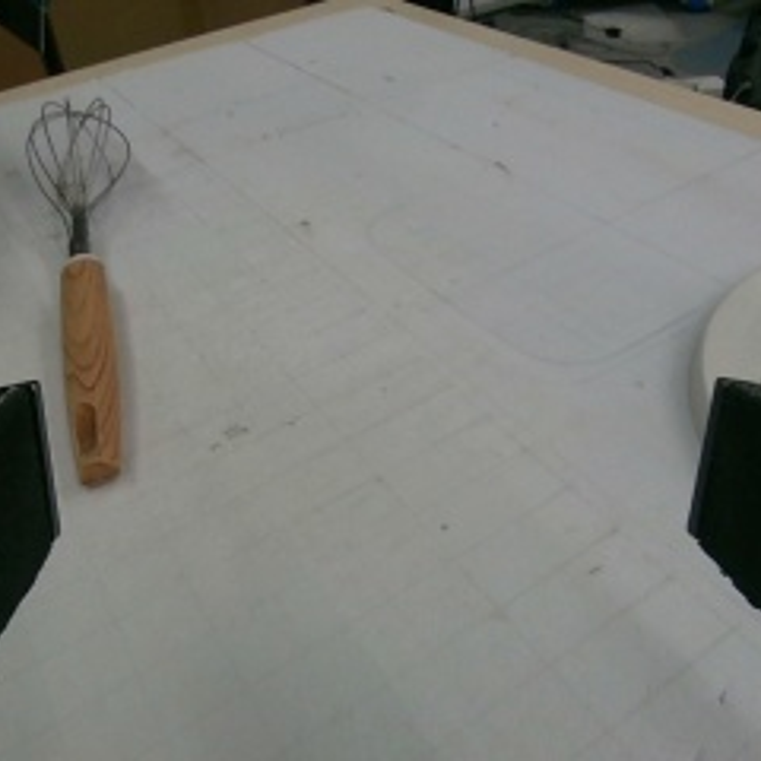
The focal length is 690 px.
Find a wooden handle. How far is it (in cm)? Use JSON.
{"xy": [87, 302], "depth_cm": 28.8}
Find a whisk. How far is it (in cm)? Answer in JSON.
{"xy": [77, 141], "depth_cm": 46.6}
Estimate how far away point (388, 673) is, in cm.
18.3
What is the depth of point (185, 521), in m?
0.227
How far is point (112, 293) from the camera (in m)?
0.328
